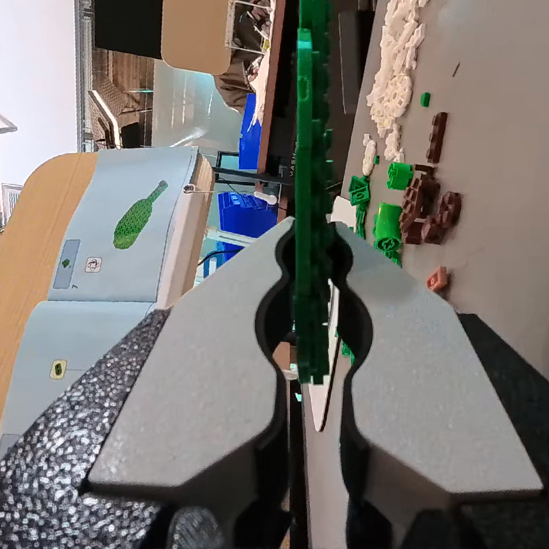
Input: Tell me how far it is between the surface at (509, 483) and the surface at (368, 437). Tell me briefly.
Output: Around 2 centimeters.
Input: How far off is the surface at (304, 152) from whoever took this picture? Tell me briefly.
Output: 10 centimeters or so.
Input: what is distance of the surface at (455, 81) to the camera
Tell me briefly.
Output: Approximately 21 centimeters.
